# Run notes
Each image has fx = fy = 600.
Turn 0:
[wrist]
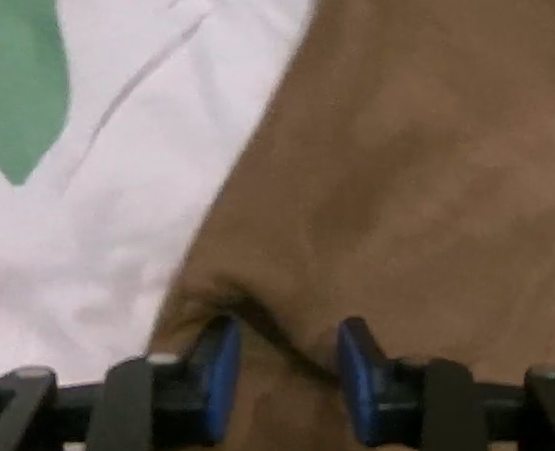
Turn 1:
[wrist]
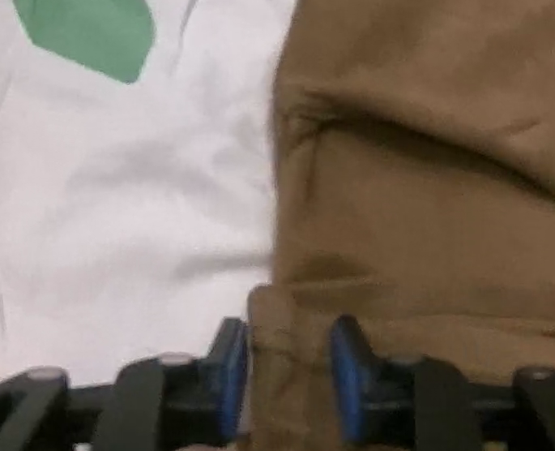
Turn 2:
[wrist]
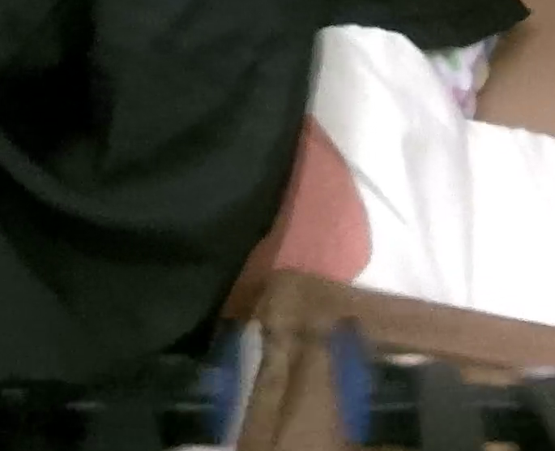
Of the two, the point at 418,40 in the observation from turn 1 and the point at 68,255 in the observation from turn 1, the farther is the point at 418,40 in the observation from turn 1.
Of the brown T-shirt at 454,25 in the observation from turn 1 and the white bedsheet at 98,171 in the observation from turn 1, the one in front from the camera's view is the white bedsheet.
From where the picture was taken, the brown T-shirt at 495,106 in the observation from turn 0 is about 21.6 cm away.
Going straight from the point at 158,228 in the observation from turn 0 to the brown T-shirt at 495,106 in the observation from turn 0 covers 13.3 cm.
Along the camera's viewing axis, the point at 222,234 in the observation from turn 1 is 19.2 cm out.
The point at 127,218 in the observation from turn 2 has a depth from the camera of 14.5 cm.
